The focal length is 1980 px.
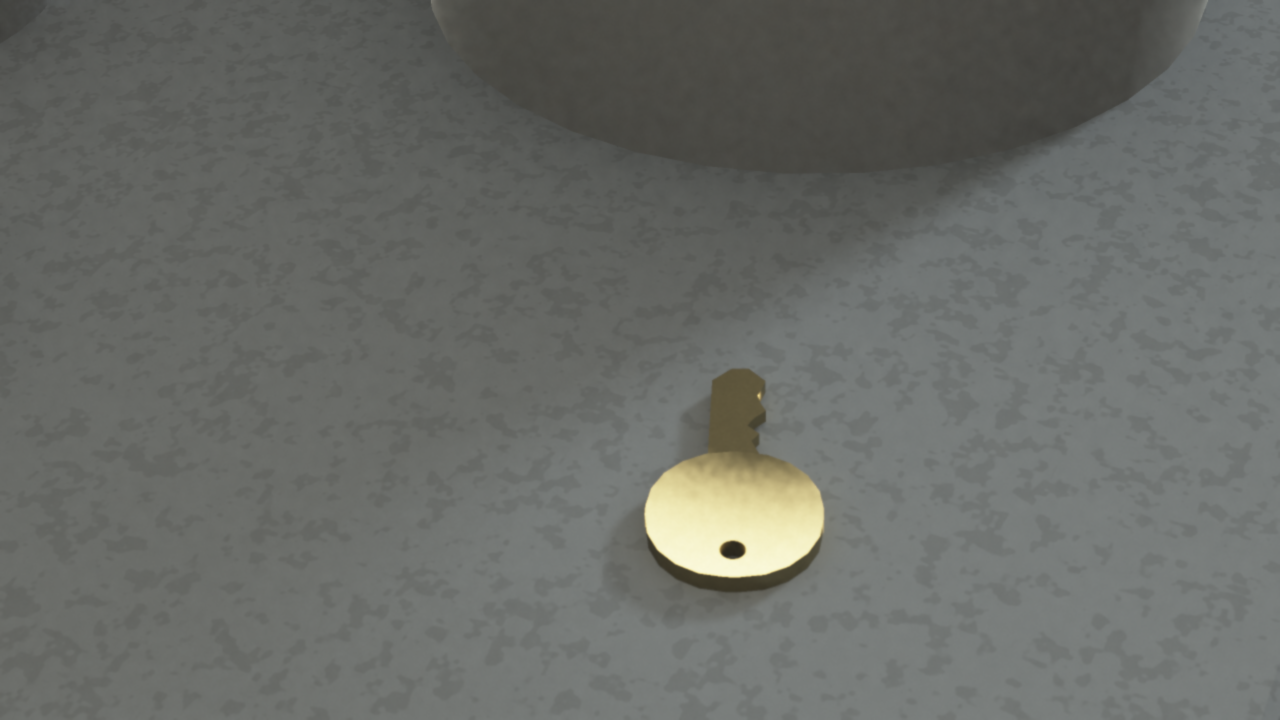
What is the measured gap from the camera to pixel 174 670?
274 mm

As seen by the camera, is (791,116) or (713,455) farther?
(791,116)

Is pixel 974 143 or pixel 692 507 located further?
pixel 974 143

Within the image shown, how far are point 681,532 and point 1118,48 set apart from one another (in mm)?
140

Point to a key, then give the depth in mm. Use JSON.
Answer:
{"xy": [734, 503], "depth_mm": 291}

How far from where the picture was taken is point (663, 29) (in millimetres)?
348

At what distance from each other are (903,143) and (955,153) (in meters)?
0.011

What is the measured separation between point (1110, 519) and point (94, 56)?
9.02 inches

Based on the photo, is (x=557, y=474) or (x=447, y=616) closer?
(x=447, y=616)

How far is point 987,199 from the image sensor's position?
0.353 meters

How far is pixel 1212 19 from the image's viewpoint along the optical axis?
39.7cm

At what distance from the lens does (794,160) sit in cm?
35.9

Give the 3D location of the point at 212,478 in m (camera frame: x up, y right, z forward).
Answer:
(-0.018, -0.066, 0.304)

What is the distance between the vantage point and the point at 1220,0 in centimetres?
40.3

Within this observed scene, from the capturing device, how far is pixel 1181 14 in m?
0.378

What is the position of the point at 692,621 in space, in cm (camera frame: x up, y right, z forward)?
(-3.7, 0.7, 27.8)

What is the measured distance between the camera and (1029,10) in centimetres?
34.5

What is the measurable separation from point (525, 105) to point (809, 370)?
9.4 cm
